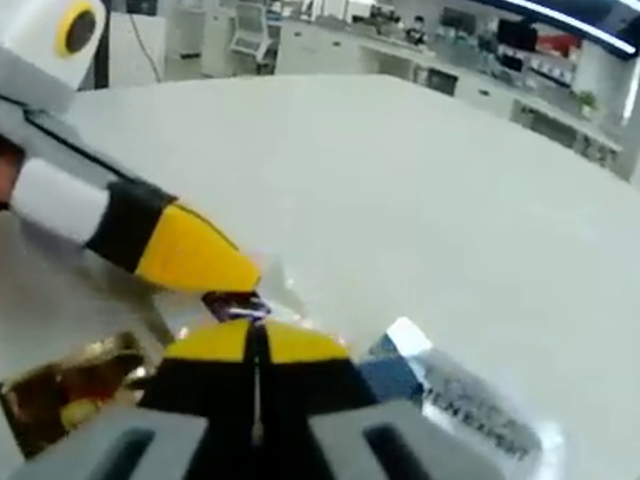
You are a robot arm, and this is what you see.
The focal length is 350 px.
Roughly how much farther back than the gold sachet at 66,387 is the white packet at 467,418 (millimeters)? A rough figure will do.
Approximately 29 mm.

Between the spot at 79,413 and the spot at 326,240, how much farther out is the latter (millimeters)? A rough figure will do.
Approximately 129 mm.

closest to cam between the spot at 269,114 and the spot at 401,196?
The spot at 401,196.

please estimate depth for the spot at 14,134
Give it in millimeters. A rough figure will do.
Approximately 81 mm.

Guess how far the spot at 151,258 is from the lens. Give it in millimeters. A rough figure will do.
Approximately 114 mm.

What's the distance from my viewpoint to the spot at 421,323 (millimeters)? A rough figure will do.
Approximately 180 mm.

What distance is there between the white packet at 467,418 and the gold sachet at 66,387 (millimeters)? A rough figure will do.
Approximately 158 mm.

